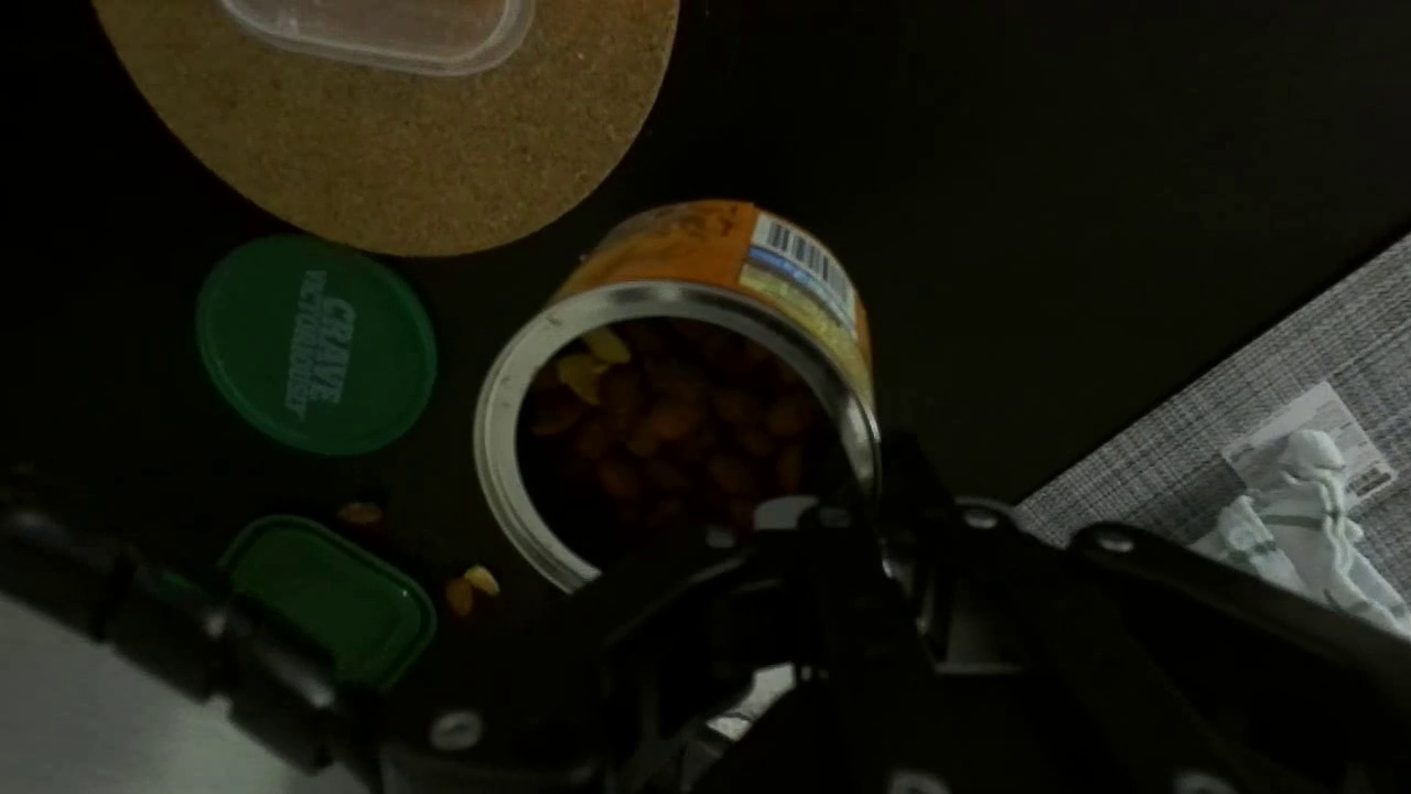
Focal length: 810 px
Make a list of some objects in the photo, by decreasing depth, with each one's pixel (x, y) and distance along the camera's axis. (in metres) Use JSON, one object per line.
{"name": "round green lid", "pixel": [373, 620], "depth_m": 0.359}
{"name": "gray woven placemat", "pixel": [1166, 473], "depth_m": 0.311}
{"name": "round green lid", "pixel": [319, 345], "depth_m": 0.305}
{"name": "white paper label", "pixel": [1251, 455], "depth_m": 0.305}
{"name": "white cloth", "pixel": [1294, 532], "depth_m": 0.275}
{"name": "round cork mat", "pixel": [372, 159], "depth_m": 0.271}

